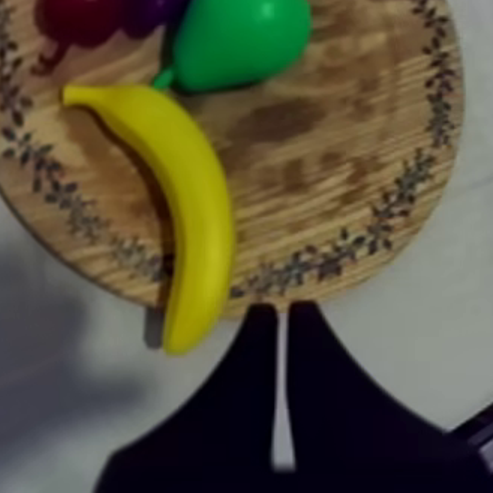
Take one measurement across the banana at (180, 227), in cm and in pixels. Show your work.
Real size ≈ 13.8 cm
Endpoints: (122, 84), (218, 320)
Size in pixels = sqrt((218 - 122)^2 + (320 - 84)^2) = 255 px
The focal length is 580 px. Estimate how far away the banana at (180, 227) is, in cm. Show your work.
Depth = focal length * real size / size in pixels = 580 * 13.8 / 255 = 31.4 cm
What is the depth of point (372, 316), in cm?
36.9
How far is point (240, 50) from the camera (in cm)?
30.4
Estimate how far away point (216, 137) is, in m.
0.34
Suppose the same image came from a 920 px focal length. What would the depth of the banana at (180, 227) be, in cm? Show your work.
Depth = focal length * real size / size in pixels = 920 * 13.8 / 255 = 49.8 cm
